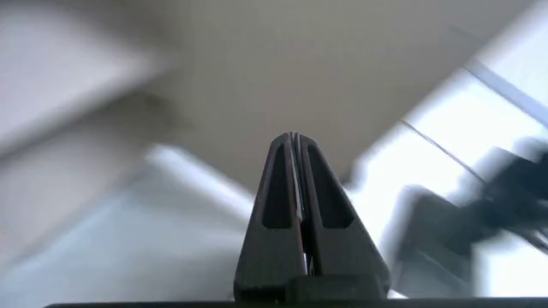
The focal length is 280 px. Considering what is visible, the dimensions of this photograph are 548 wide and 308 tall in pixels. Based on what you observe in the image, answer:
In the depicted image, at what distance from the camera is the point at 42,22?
0.397 meters

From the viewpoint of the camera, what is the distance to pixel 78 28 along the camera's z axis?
42.1cm

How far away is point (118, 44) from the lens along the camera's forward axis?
458mm

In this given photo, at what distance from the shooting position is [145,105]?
64.1cm

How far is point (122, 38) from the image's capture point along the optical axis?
1.514 ft

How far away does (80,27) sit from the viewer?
0.424 metres

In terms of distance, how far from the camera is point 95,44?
0.433m

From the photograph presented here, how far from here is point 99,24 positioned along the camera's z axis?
1.452 feet
